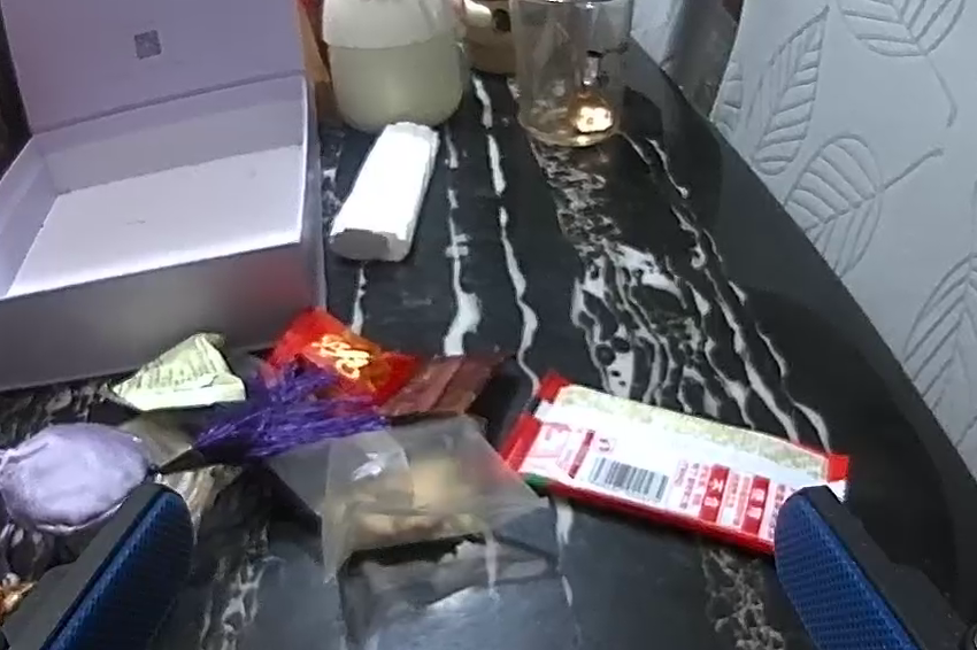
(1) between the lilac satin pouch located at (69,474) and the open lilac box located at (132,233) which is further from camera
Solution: the open lilac box
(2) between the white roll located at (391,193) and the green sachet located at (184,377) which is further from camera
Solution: the white roll
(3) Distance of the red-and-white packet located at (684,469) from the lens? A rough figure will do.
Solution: 26 cm
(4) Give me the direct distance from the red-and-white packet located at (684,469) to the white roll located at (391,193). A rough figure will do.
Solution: 24 cm
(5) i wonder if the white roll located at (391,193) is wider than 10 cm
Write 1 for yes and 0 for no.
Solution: 0
